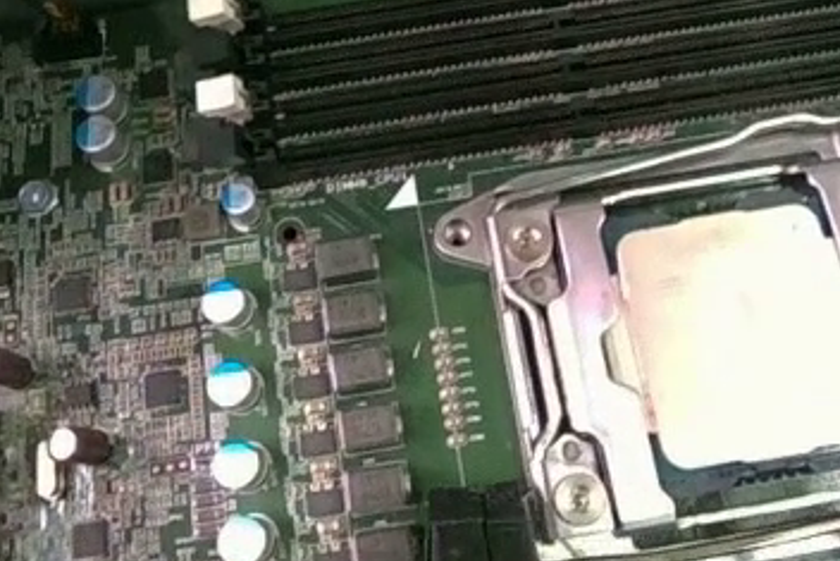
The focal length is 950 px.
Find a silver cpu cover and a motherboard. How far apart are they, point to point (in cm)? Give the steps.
Silver cpu cover: at (733, 316), depth ≈ 16.8 cm
Motherboard: at (225, 318), depth ≈ 17.1 cm
Gap in the image plane ≈ 9.1 cm
Depth gap = 17.1 − 16.8 = 0.3 cm
Straight-line distance = √(gap in the image plane² + depth gap²) = √(9.1² + 0.3²) = 9.1 cm
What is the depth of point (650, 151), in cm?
18.8
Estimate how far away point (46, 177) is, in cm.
19.2
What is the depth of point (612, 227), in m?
0.180
